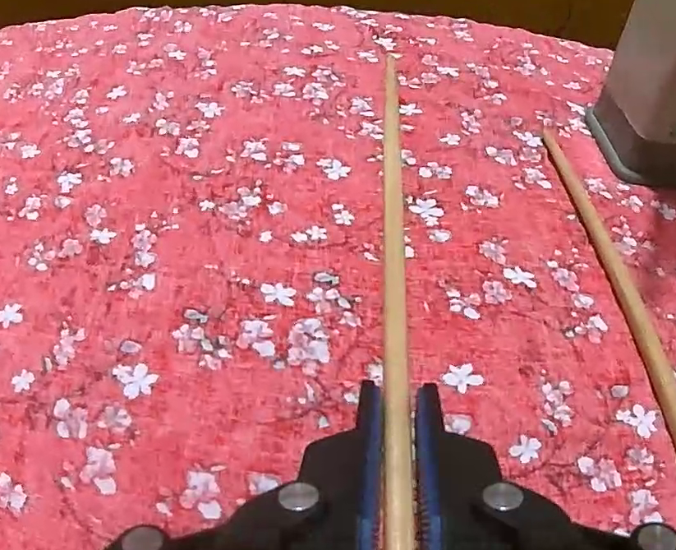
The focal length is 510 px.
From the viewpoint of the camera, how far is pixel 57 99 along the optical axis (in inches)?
8.81

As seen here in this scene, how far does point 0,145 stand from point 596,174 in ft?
0.921

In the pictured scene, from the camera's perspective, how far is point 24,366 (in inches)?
5.19

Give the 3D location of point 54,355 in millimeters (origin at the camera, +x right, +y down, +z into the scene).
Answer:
(-87, 24, 135)

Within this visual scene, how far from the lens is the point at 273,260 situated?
0.161 metres

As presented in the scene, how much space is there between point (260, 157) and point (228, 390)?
0.099 metres

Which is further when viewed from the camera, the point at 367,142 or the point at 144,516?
the point at 367,142

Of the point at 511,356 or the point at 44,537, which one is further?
the point at 511,356

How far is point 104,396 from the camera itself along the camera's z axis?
12.8 centimetres

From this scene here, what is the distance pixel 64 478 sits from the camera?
0.113m

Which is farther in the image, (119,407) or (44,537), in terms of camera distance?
(119,407)

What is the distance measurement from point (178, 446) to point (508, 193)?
0.146m

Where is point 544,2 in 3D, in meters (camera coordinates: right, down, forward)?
(0.537, -0.745, 1.140)

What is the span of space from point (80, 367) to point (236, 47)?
0.636 ft

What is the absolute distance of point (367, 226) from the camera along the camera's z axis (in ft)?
0.562

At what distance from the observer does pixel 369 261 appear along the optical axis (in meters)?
0.161

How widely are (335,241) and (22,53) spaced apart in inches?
10.57

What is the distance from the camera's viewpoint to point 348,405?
130 millimetres

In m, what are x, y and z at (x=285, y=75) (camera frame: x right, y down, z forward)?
(-0.027, -0.098, 0.234)

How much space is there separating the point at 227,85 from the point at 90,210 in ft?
0.312

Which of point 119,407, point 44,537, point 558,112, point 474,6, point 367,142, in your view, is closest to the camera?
point 44,537

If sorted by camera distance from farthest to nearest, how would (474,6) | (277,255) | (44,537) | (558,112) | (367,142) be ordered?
(474,6) > (558,112) > (367,142) > (277,255) > (44,537)

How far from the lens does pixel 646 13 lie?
0.536 feet
